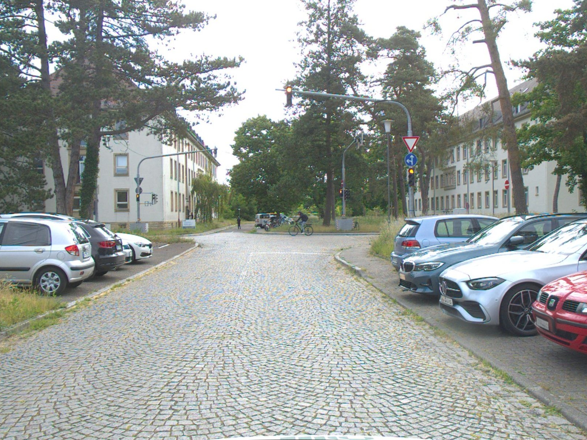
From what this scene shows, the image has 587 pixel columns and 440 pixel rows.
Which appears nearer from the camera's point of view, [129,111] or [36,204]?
[129,111]

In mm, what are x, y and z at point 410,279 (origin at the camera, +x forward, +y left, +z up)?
(10648, -2107, -1022)

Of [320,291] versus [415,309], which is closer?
[415,309]

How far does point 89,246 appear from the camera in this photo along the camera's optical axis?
42.4ft

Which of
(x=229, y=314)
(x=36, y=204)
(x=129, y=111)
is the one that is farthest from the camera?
(x=36, y=204)

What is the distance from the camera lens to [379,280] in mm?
14200

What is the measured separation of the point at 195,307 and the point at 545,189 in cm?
5990

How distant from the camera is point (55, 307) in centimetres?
1045

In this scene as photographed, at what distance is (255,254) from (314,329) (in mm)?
15956

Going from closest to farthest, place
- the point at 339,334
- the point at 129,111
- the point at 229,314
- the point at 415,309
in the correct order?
1. the point at 339,334
2. the point at 229,314
3. the point at 415,309
4. the point at 129,111

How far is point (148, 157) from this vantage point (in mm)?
60489

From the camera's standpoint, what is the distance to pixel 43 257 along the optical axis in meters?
11.9

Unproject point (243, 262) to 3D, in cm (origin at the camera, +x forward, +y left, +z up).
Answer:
(1951, 165, -134)

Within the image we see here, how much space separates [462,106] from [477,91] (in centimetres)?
393

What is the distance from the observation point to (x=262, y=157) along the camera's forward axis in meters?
68.3

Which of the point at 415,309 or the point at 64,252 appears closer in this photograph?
the point at 415,309

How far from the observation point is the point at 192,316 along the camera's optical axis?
919 centimetres

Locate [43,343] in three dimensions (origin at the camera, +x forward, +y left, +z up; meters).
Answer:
(7.72, 3.24, -1.53)

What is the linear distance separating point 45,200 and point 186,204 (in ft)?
78.9

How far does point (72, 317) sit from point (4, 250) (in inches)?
115

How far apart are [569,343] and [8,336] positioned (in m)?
7.14

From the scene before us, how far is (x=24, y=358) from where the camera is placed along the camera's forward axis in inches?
269

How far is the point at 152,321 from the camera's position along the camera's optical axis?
8.88 metres
